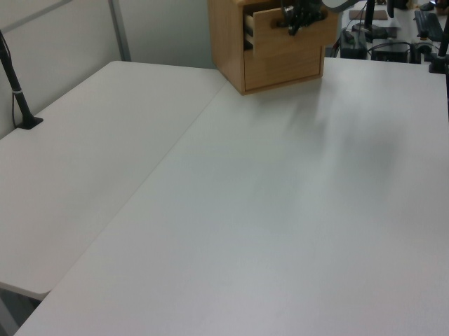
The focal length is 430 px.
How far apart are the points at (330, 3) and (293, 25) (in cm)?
26.5
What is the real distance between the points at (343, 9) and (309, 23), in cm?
26.8
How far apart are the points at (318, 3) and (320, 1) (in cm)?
0.9
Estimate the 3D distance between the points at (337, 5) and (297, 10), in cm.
22.6
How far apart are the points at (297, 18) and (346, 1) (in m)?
0.27
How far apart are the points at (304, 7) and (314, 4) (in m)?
0.03
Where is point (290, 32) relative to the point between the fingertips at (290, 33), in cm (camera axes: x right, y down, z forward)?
-0.4, 0.2, -1.4
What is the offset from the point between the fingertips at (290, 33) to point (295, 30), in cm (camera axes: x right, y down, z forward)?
1.1, -0.4, -1.6
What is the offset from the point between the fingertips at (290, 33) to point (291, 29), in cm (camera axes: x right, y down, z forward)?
-0.2, -0.4, -2.8
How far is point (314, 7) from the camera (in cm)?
124.2
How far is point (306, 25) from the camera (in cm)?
134.4
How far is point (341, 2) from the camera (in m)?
1.06
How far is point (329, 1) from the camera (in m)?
1.07
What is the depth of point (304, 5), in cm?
124.4
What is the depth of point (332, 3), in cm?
107.3
